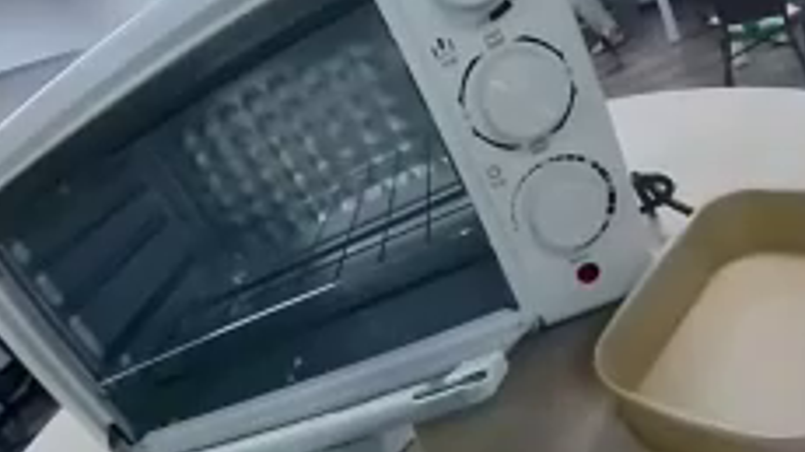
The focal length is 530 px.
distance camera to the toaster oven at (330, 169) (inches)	20.7
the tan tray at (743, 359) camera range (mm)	230
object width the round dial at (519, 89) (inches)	2.0
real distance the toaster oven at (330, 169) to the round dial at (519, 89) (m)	0.321
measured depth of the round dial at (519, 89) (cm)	23.0
